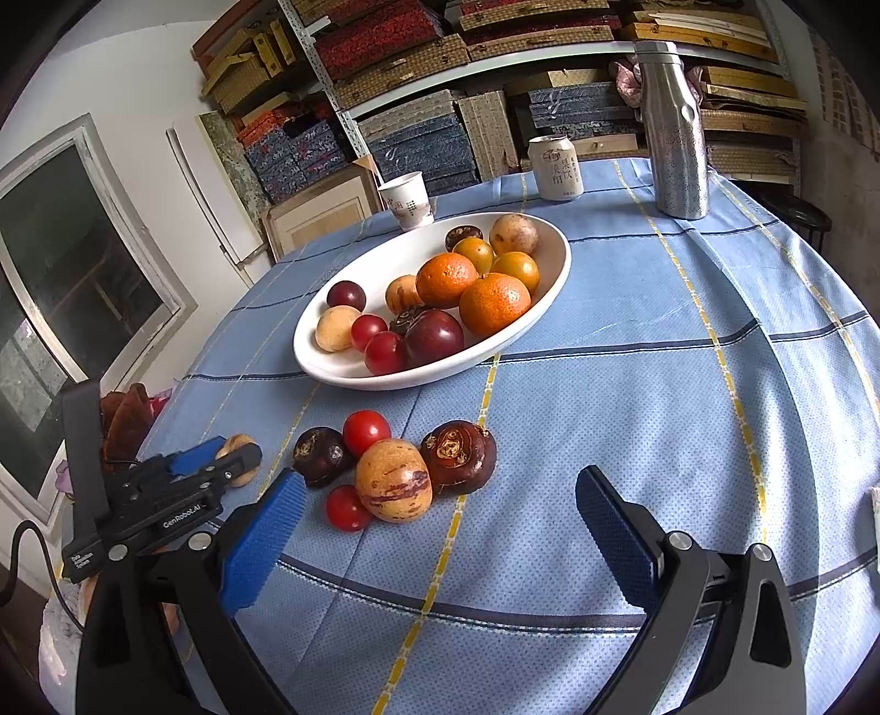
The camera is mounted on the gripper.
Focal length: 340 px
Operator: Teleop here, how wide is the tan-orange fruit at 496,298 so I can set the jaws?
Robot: 0.046 m, roughly.
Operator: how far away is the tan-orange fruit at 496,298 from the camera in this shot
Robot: 0.203 m from the camera.
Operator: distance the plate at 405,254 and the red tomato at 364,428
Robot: I get 0.252 m.
